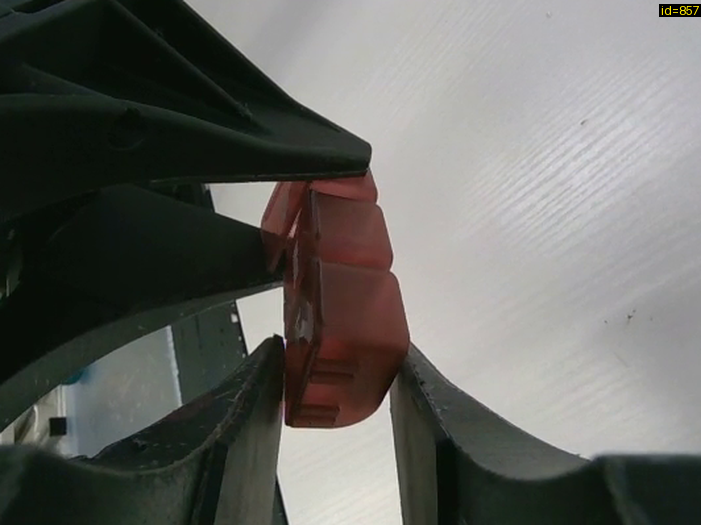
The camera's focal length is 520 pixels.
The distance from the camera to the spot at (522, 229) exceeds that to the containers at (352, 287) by 5.0 inches.
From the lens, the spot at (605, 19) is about 9.0 inches away.
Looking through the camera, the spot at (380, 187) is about 12.8 inches away.
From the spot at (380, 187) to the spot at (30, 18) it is 9.5 inches.
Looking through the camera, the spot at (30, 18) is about 3.8 inches away.
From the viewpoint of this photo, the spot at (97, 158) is 3.9 inches away.
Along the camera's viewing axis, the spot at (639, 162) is 8.3 inches out.
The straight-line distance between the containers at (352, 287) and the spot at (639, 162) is 6.1 inches.
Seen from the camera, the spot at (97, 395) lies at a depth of 27.1 inches.
